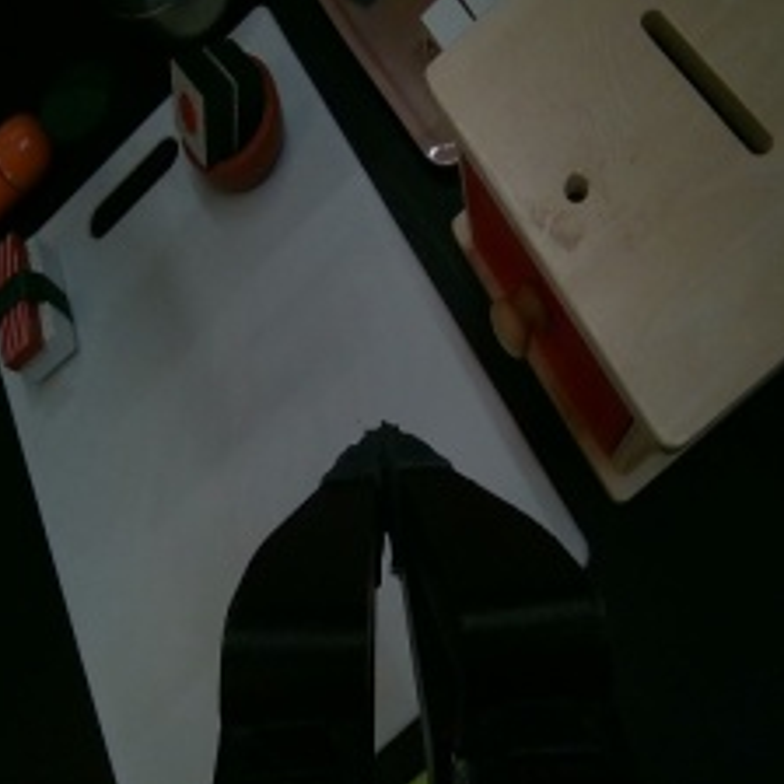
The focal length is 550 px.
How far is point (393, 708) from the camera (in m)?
0.266
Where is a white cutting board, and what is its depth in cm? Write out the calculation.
Location: (229, 351)
Opposite edges: (46, 530), (437, 297)
Size in pixels = √((437 − 46)² + (530 − 297)²) = 455 px
True size ≈ 26.6 cm
Depth = focal length × true size ÷ size in pixels = 550 × 26.6 ÷ 455 = 32.2 cm
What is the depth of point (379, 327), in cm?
31.1
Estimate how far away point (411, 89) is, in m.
0.328
